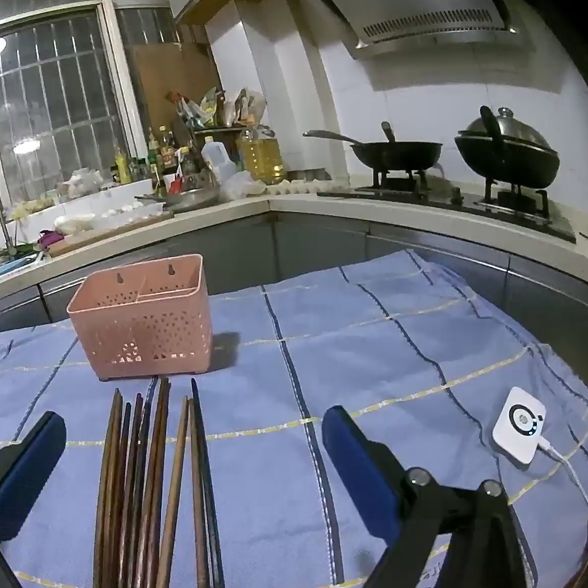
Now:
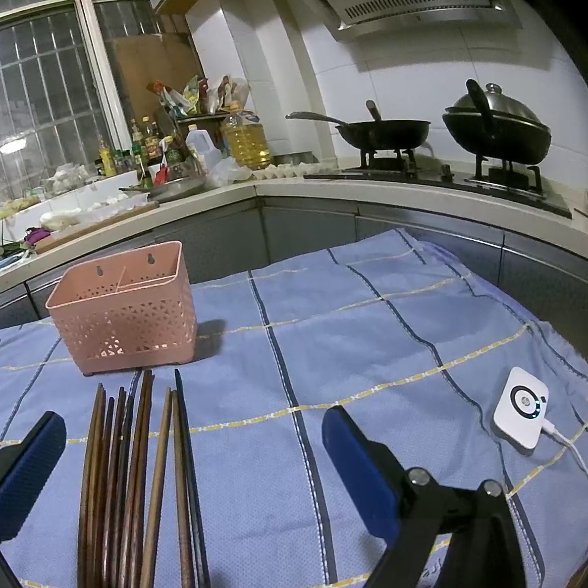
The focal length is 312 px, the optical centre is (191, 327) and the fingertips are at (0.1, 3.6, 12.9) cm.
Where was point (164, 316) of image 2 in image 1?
[183, 327]
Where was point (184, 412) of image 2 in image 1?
[200, 419]
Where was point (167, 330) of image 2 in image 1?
[185, 340]
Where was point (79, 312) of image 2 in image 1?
[99, 319]
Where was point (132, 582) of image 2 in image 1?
[149, 581]
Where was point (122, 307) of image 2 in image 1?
[144, 316]
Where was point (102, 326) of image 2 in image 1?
[121, 333]
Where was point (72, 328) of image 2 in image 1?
[91, 334]
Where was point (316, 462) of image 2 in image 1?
[326, 470]
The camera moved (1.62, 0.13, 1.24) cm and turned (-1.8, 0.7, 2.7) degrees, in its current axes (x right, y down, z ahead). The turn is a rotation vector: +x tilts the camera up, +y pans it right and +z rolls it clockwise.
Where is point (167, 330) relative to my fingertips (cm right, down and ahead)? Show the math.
Match in image 1: (185, 340)
Lens distortion: small
With the camera's turn undone = (185, 340) rotated by (1.8, -0.7, -2.7) degrees = (182, 331)
Shift in x = 182 - 167 = 15 px
Pixels from centre = 182 - 191 = -9 px
Depth = (focal length * move right - pixels from centre * move ahead) / shift = (312 * 1.62 - (-9) * 1.24) / 15 = (505.44 - (-11.16)) / 15 = 516.6 / 15 = 34.4 cm
Right of the camera = (x - centre x) * depth / focal length = (167 - 191) * 34.4 / 312 = -2.6 cm
Down from the camera = (y - centre y) * depth / focal length = (330 - 327) * 34.4 / 312 = 0.3 cm
From the fingertips = (right, down, depth) - fingertips = (-2.6, 0.3, 34.4) - (0.1, 3.6, 12.9) = (-2.7, -3.3, 21.5) cm
Is that point where the fingertips would close? no
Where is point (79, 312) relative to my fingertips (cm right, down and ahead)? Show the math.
Match in image 1: (99, 319)
Lens distortion: too large to triangulate
Depth by eye ≈ 33.2 cm
Right of the camera ≈ -12.6 cm
Down from the camera ≈ -1.7 cm
From the fingertips = (right, down, depth) - fingertips = (-12.6, -1.7, 33.2) - (0.1, 3.6, 12.9) = (-12.7, -5.3, 20.3) cm
Is that point where the fingertips would close? no
